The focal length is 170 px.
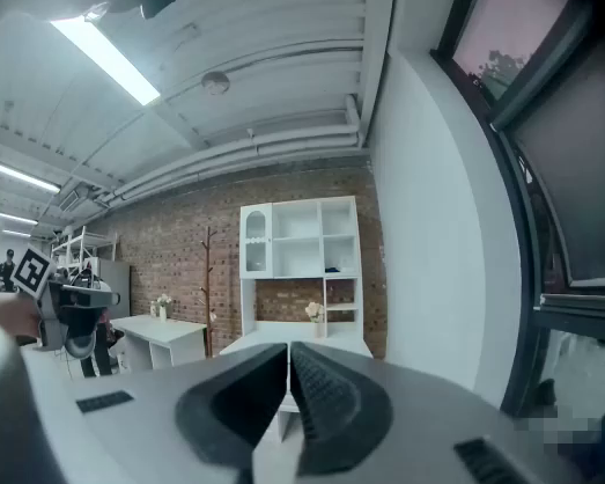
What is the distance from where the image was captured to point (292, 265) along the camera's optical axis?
5.304ft

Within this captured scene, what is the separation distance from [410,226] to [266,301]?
1.407m

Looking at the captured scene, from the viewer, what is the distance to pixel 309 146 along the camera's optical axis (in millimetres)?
1617

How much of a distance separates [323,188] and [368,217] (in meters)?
0.543

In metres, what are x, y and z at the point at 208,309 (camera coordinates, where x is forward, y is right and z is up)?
(1.309, -0.798, -0.572)

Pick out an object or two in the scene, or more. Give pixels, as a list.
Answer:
- cabinet (300,271)

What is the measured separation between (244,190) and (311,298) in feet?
4.530

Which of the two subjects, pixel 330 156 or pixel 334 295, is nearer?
pixel 334 295

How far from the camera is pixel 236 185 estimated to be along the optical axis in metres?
1.935

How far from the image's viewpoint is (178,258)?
1865 millimetres

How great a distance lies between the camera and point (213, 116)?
1515 mm

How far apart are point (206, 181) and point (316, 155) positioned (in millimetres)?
1384

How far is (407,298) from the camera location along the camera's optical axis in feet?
3.783

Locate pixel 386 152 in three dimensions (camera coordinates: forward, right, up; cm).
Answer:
(137.3, 72.5, 77.3)

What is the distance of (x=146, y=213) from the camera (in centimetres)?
207.7

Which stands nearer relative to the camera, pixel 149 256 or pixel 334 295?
pixel 334 295

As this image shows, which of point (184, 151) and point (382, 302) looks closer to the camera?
point (382, 302)

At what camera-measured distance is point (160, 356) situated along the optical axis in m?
1.109
